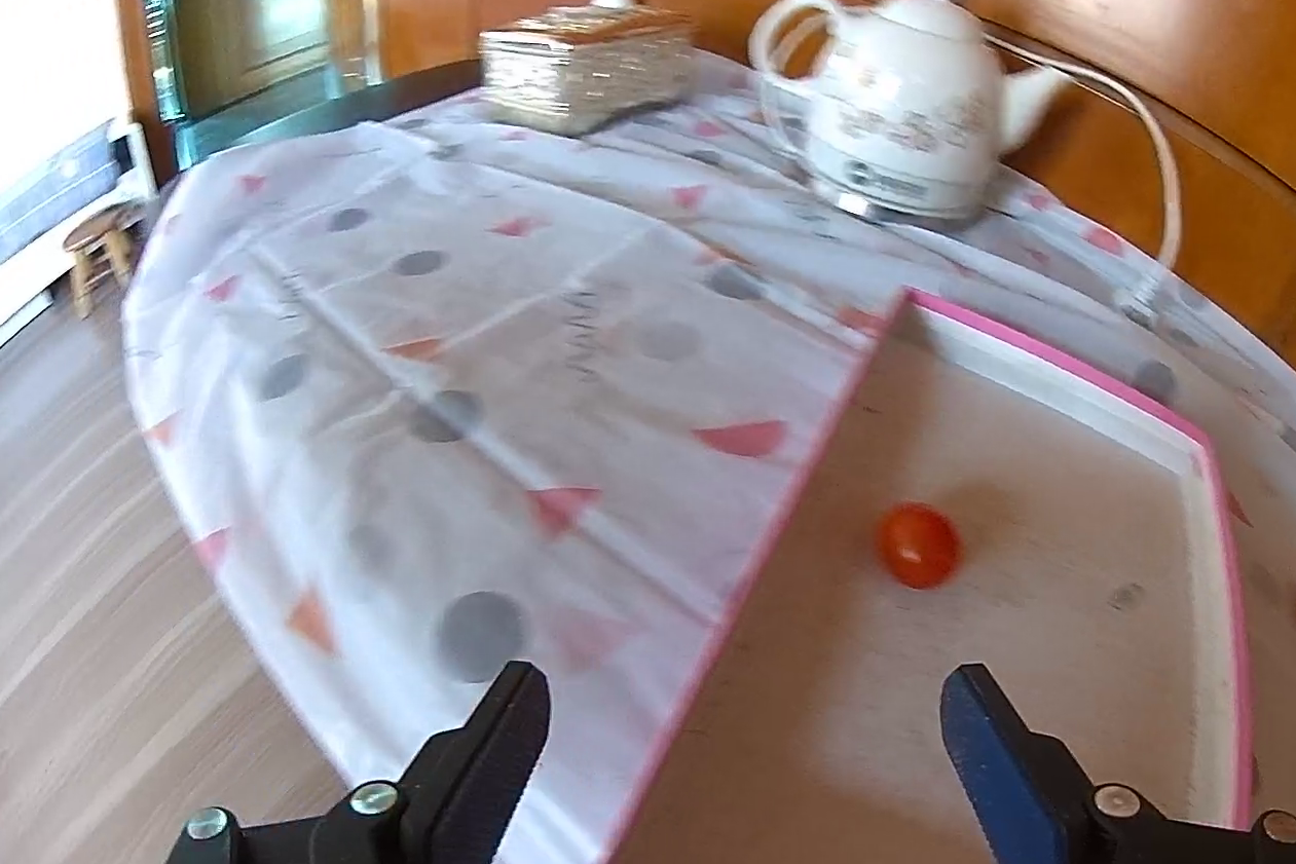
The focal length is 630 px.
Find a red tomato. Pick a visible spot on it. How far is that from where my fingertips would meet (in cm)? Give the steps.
Where the fingertips would meet: pixel (742, 662), depth ≈ 13.1 cm
Red tomato: pixel (919, 545), depth ≈ 20.4 cm
Ahead = object depth - fingertip depth = 20.4 - 13.1 = 7.3 cm
Right of the fingertips ≈ 5.9 cm
Down from the fingertips ≈ -1.9 cm
Total distance = √(ahead² + right² + down²) = √(7.3² + 5.9² + (-1.9)²) = 9.6 cm
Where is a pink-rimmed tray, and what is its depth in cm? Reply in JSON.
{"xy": [1227, 565], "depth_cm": 21.6}
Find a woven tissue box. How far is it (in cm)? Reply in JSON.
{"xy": [585, 57], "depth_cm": 41.4}
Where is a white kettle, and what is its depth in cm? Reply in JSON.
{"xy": [903, 103], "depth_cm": 35.4}
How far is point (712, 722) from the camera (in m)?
0.177
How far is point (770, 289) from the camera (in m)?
0.331
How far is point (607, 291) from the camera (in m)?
0.313
